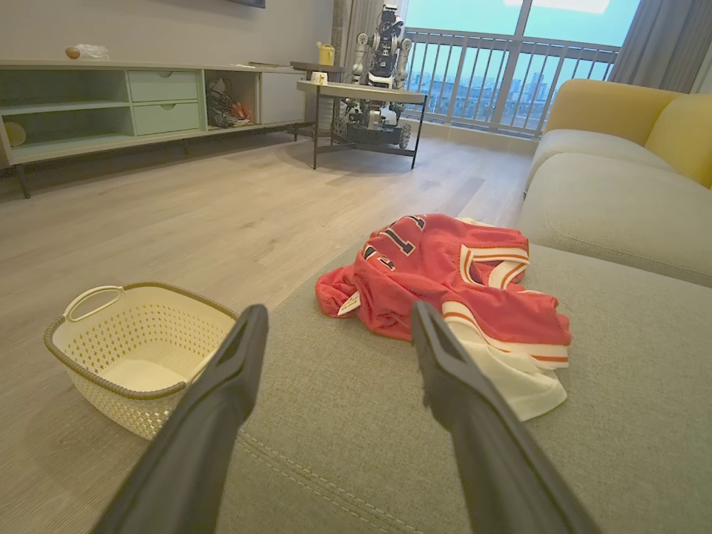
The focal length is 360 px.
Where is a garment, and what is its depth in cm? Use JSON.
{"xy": [440, 260], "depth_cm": 36.0}
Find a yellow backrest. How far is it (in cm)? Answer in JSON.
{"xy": [701, 124], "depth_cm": 154.7}
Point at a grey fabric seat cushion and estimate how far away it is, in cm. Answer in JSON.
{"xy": [612, 210], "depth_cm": 75.6}
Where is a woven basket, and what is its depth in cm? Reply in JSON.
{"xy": [133, 347], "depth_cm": 77.3}
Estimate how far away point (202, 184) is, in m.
1.826
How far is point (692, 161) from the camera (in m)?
1.506
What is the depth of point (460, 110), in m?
3.855
